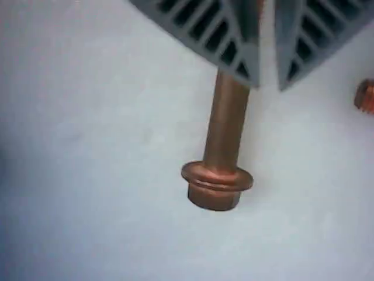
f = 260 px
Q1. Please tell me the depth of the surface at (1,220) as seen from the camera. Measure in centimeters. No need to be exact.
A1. approximately 17 centimeters

